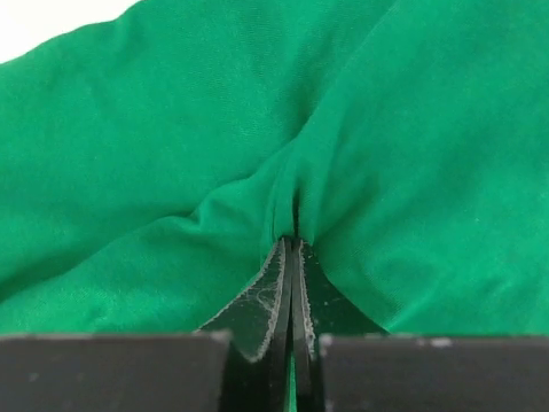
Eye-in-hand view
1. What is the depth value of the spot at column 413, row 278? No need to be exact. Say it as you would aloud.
fifteen centimetres
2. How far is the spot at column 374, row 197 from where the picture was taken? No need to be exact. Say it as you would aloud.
fourteen centimetres
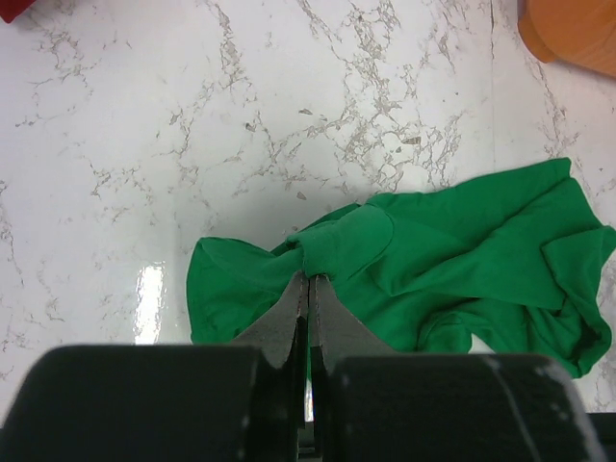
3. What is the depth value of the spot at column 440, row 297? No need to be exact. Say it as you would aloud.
thirty-nine centimetres
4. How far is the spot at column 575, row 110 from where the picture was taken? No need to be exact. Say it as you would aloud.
fifty centimetres
